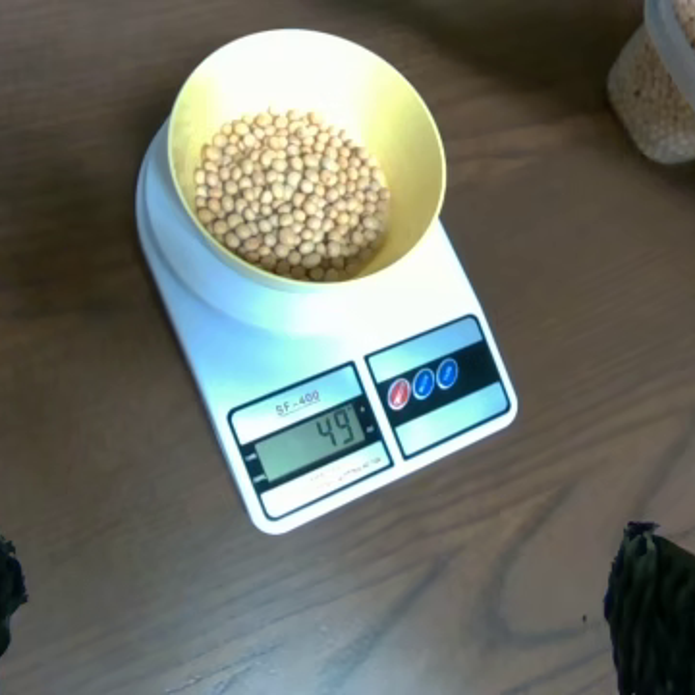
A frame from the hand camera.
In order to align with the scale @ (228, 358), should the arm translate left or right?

left

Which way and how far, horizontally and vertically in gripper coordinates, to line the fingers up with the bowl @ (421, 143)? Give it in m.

right by 0.047; up by 0.030

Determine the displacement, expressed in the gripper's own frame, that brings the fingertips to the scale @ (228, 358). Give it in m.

left by 0.042; down by 0.061; forward by 0.191

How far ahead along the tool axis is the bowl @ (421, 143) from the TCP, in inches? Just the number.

8.9

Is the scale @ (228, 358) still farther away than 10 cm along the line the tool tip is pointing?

Yes.

